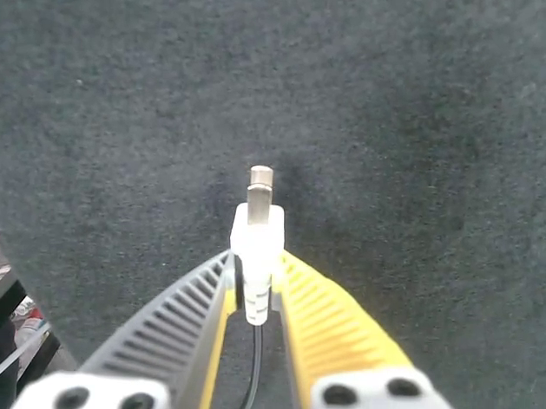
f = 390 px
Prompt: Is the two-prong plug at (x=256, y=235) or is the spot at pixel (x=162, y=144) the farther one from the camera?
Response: The spot at pixel (x=162, y=144)

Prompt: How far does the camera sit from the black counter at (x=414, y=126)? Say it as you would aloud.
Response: Thirteen centimetres

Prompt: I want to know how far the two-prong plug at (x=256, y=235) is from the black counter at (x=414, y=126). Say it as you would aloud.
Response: Seven centimetres

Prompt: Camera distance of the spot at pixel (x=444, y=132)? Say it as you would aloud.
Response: Fourteen centimetres

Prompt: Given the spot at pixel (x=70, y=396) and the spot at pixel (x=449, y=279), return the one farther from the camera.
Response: The spot at pixel (x=449, y=279)

